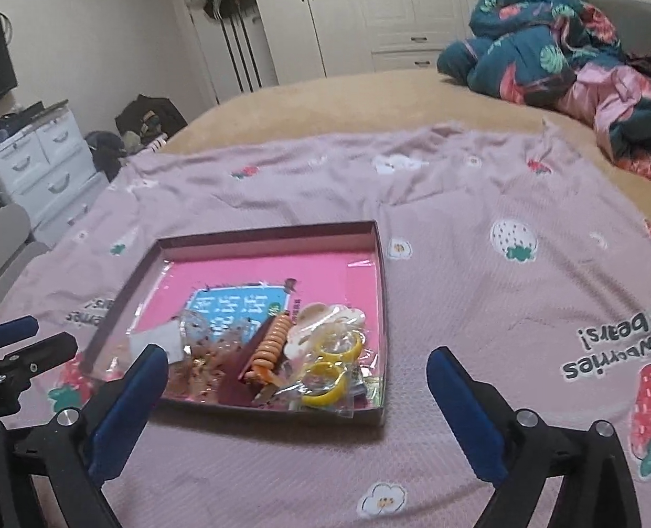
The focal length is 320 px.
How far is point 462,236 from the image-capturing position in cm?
36.0

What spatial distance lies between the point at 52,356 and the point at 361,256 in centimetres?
32.5

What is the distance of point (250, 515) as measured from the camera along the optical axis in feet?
0.58

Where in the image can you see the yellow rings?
(332, 378)

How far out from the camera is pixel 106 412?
65mm

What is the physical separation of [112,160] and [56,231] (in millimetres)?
539

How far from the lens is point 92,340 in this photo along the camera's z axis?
0.919 feet

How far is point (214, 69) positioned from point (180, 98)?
55.0 cm

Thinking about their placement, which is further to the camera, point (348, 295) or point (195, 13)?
point (195, 13)

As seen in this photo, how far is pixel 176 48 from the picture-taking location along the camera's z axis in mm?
2387

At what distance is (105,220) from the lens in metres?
0.56

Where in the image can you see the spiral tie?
[271,347]

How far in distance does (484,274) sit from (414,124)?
1.785 feet

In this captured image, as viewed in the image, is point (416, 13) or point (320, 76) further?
point (320, 76)

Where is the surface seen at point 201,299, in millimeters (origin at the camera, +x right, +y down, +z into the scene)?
(-146, 43, 358)

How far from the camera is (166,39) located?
2.22m

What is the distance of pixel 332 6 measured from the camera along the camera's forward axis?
1.88 m

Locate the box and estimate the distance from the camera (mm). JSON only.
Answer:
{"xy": [269, 231], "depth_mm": 393}

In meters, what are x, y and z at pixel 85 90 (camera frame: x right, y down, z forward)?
(-1.559, -1.163, 1.458)

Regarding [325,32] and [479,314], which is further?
[325,32]
